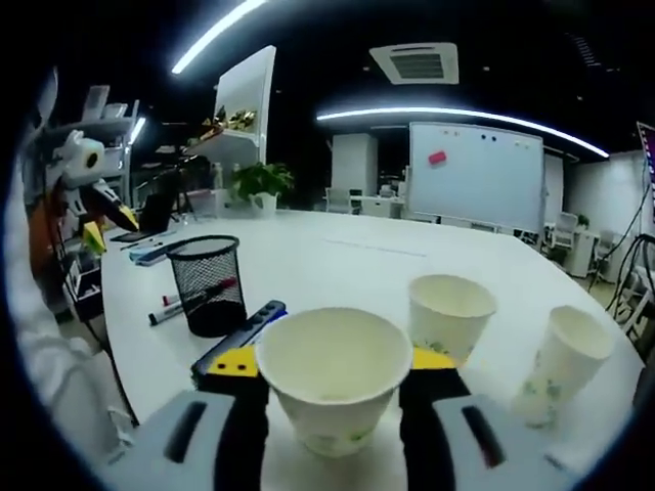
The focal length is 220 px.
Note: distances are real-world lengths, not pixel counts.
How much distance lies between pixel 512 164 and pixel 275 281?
1.388 metres

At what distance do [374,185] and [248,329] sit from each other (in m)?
6.312

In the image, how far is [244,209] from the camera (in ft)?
3.855

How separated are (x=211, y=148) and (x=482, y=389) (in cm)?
183.5

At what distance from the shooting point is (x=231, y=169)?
145.9 cm

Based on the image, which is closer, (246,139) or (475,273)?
(475,273)

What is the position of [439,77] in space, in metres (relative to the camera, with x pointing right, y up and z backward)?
(1.326, 2.196, -1.919)

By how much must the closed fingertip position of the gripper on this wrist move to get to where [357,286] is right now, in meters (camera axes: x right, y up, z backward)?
(0.022, -0.011, -0.218)

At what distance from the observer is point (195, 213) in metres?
1.192

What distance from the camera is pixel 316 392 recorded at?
0.109 meters

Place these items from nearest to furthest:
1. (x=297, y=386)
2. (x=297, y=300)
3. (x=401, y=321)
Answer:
(x=297, y=386) → (x=401, y=321) → (x=297, y=300)

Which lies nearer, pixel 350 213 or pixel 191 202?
pixel 191 202

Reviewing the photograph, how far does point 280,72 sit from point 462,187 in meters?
2.955

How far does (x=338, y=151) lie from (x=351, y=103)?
2.460 m

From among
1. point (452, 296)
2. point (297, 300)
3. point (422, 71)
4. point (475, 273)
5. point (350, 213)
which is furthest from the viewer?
point (350, 213)

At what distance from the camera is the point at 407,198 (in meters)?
1.318

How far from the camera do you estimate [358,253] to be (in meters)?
0.536

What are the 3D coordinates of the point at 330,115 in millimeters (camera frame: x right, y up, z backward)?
(-157, 2766, -3955)

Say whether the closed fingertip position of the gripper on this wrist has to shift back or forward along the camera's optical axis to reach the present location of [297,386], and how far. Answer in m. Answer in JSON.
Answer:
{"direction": "back", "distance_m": 0.024}

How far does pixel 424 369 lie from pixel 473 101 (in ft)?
13.489

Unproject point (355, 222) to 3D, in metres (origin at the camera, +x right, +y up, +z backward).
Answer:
(0.084, 0.109, -0.995)

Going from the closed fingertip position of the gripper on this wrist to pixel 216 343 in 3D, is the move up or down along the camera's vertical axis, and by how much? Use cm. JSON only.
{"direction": "down", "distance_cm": 5.0}

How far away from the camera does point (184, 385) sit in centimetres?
12.3

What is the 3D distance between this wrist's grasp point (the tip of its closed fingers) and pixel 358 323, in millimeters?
16

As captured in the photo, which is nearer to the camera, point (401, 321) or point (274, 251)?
point (401, 321)

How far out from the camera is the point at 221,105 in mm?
1434

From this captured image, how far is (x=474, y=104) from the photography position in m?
2.548
